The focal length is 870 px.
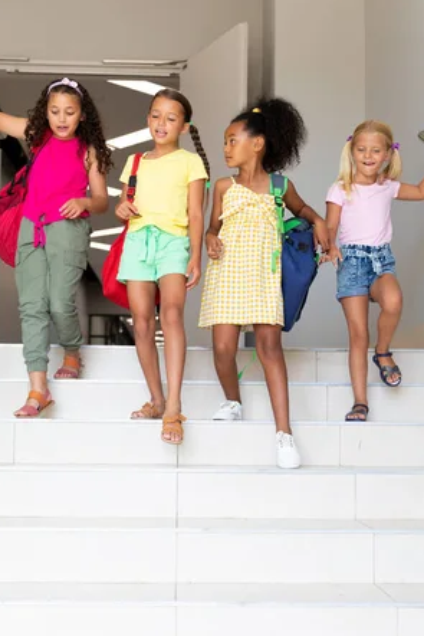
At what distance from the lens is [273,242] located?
10.2 feet

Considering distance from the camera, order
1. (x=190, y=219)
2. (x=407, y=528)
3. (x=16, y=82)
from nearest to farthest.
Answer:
(x=407, y=528) → (x=190, y=219) → (x=16, y=82)

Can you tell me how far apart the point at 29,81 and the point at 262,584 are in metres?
5.93

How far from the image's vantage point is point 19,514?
2585 mm

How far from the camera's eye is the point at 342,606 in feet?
6.77

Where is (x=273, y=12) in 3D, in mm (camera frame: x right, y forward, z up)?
(388, 5600, 1918)

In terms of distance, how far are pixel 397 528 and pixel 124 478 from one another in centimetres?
81

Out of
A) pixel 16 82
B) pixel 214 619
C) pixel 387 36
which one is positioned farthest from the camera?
pixel 16 82

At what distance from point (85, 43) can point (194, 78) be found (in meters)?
0.84

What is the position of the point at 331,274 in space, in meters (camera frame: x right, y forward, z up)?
(0.74, 5.41, 0.27)

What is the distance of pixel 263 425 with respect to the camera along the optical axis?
115 inches

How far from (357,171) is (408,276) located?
1.05 m

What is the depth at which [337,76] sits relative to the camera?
558cm

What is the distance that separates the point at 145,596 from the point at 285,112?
1.88m

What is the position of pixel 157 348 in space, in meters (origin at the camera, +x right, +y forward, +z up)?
(-0.21, 3.36, -0.12)

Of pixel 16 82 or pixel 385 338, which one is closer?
pixel 385 338

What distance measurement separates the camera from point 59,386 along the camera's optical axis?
10.6 ft

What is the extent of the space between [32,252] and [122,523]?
3.82 feet

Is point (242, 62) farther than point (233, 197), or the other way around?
point (242, 62)

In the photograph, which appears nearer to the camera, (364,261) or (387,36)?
(364,261)

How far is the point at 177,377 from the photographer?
290cm

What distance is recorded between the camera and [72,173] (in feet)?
10.5

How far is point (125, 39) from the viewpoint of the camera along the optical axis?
617 centimetres
